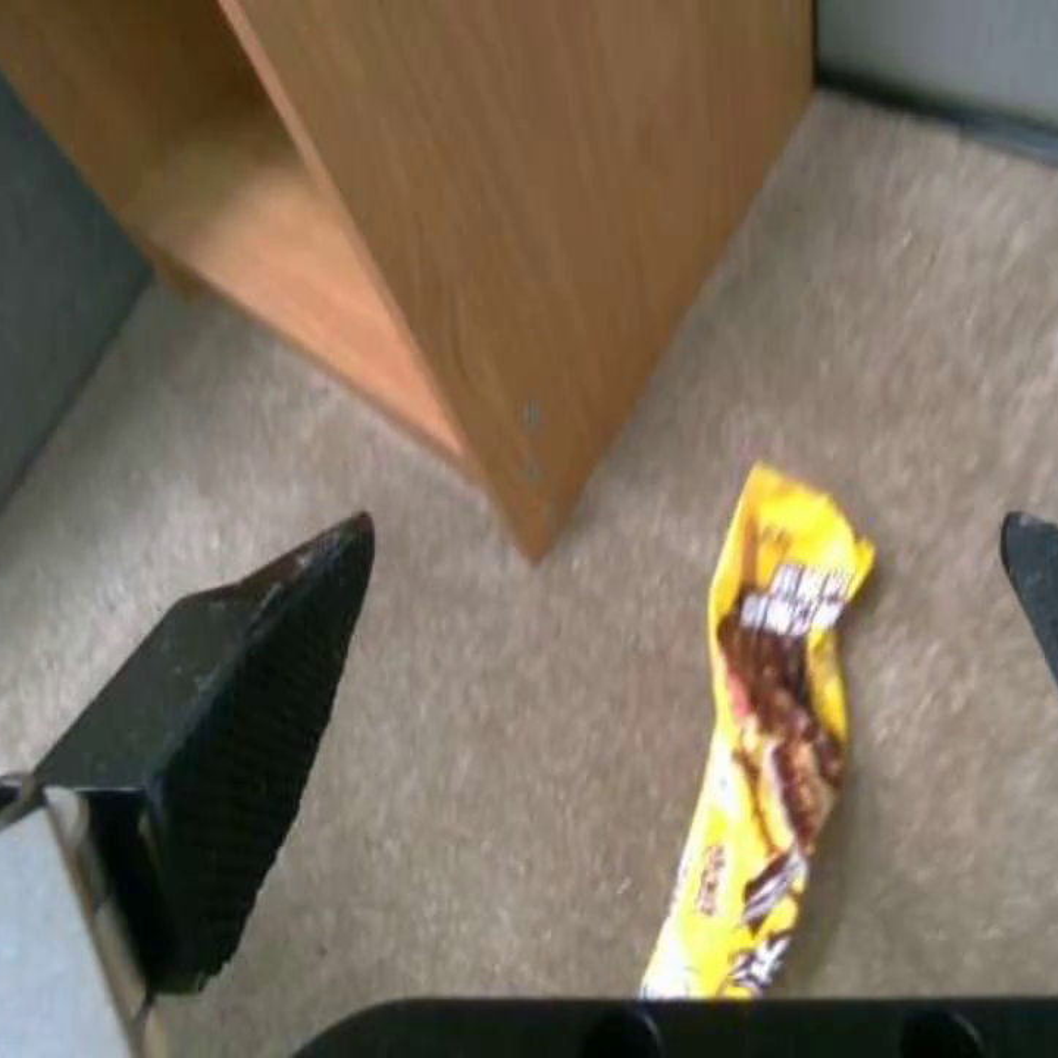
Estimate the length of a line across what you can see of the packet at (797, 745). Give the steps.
Physical span ≈ 5.4 cm
Opposite edges: (712, 731), (845, 754)
Span in the image = √((845 - 712)² + (754 - 731)²) = 135 px
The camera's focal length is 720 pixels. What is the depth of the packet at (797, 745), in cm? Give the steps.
Depth = focal length · physical span / span in the image = 720 · 5.4 / 135 = 28.8 cm
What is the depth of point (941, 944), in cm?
26.2
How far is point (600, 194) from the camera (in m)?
0.314
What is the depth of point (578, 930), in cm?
29.9
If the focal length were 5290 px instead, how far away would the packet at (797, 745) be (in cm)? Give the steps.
Depth = focal length · physical span / span in the image = 5290 · 5.4 / 135 = 211.6 cm
